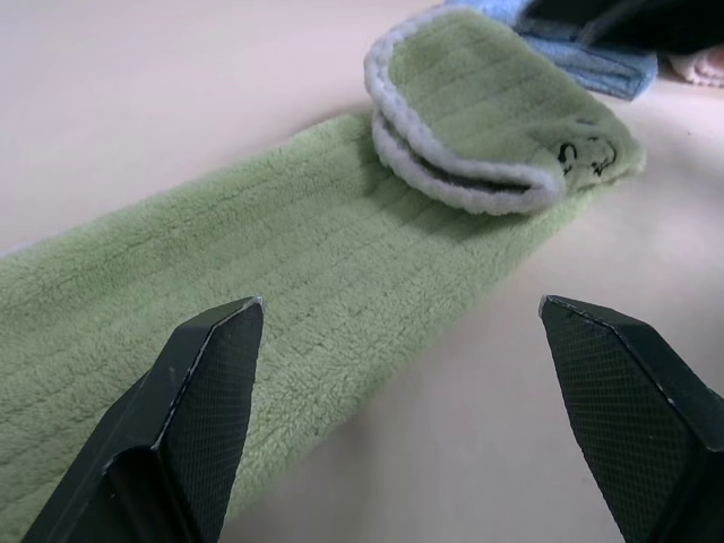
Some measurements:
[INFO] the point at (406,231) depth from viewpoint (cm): 17.9
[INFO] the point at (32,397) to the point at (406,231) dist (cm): 13.2
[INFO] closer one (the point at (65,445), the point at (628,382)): point at (628,382)
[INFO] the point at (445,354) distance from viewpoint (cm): 14.1
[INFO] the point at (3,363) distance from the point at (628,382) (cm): 14.8
